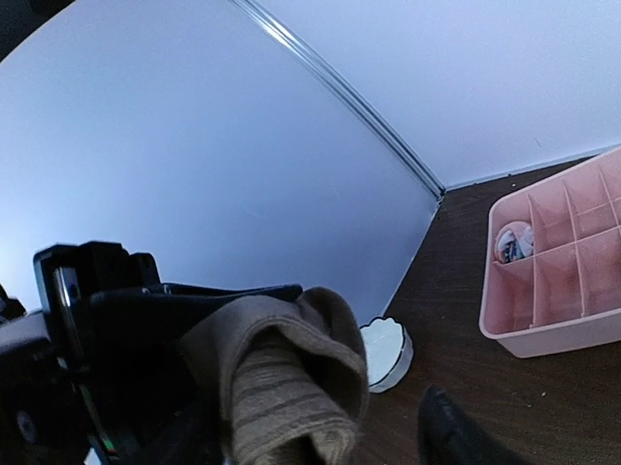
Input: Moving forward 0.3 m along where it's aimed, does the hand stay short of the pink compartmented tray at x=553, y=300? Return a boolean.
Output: False
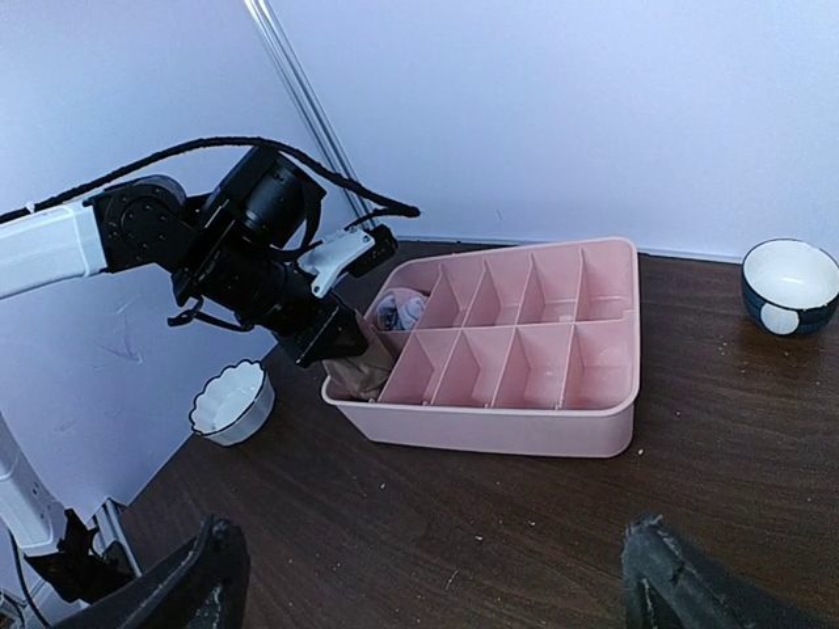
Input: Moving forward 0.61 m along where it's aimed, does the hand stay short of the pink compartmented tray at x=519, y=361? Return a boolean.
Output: False
